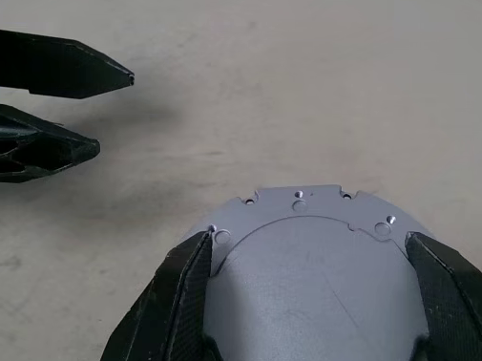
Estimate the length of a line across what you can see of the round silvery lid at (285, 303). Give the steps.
True span ≈ 5.3 cm
Endpoints: (206, 306), (420, 299)
Span in pixels = √((420 - 206)² + (306 - 299)²) = 214 px
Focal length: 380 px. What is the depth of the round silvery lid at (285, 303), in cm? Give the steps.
Distance = focal length · true span / span in pixels = 380 · 5.3 / 214 = 9.4 cm
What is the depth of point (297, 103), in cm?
18.4
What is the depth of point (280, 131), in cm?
17.3
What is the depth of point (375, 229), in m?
0.106
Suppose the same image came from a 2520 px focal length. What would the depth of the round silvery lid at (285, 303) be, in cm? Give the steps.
Distance = focal length · true span / span in pixels = 2520 · 5.3 / 214 = 62.4 cm
